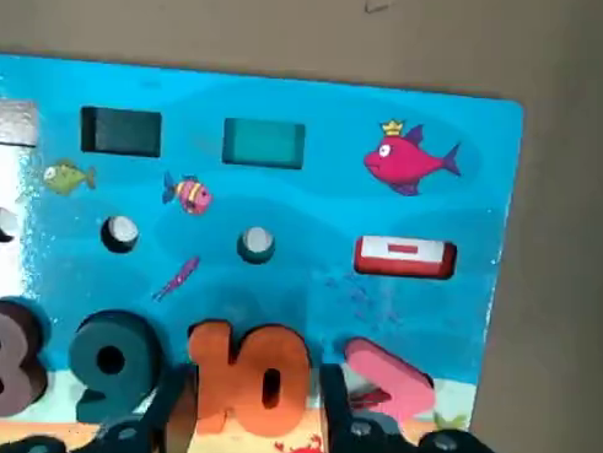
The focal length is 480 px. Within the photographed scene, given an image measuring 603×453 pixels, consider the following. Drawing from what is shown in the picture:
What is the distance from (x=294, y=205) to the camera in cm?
15.7

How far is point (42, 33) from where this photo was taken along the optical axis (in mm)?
144

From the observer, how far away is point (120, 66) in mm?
145

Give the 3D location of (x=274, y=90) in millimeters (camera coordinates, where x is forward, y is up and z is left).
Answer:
(148, 43, 9)

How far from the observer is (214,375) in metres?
0.16

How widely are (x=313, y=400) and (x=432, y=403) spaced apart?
0.136 feet

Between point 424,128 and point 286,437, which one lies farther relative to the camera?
point 286,437

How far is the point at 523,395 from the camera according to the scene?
0.18 m

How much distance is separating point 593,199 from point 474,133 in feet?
0.16

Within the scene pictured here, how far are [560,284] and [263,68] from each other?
0.413ft

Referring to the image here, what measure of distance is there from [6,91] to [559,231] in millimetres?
187

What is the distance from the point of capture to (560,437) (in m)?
0.18

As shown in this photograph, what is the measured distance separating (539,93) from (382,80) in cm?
5.1

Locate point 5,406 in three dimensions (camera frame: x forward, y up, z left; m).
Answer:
(0.160, -0.062, 0.102)

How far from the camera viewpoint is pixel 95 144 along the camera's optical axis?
151mm

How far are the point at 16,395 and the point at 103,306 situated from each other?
0.04 meters

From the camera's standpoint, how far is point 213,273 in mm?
160

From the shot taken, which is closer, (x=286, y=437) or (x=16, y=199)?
(x=16, y=199)

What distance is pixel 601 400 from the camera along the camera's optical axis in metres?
0.18

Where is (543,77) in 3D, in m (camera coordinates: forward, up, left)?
(0.153, 0.048, -0.078)
